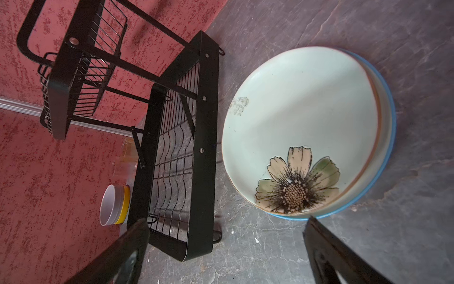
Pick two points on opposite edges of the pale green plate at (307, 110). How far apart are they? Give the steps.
True span: about 20.5 cm
Opposite edges: (226, 114), (390, 153)
Span in the image = sqrt((390 - 226)^2 + (153 - 114)^2) = 169 px
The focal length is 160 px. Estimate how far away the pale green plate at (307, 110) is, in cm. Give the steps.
Depth = focal length * true span / span in the image = 160 * 20.5 / 169 = 19.4 cm
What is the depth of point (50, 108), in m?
0.214
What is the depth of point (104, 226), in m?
0.704
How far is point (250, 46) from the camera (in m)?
0.322
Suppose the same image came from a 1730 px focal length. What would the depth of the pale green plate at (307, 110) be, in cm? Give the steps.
Depth = focal length * true span / span in the image = 1730 * 20.5 / 169 = 209.9 cm
